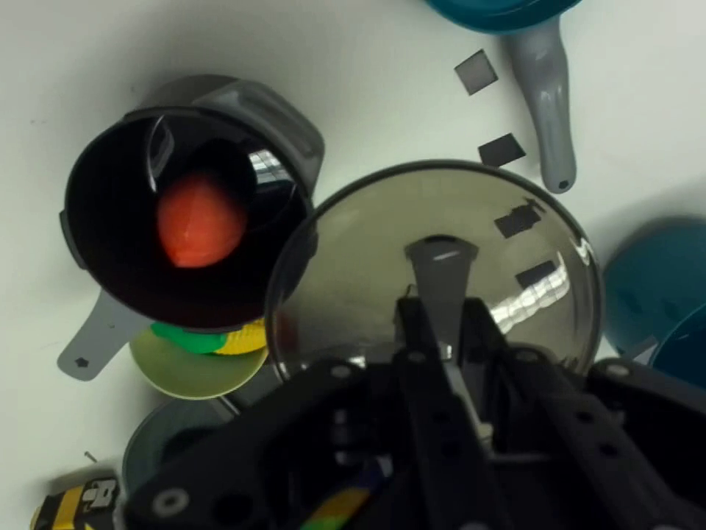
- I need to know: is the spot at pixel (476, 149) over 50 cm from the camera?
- no
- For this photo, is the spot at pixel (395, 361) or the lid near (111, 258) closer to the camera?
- It looks like the spot at pixel (395, 361) is nearer.
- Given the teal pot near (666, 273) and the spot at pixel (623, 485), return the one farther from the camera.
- The teal pot near (666, 273) is deeper.
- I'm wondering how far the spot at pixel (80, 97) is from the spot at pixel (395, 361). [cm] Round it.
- Straight line: 26 cm.
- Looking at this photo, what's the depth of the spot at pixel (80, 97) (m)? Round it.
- The spot at pixel (80, 97) sits about 0.29 m away.
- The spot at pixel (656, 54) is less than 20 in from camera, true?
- yes
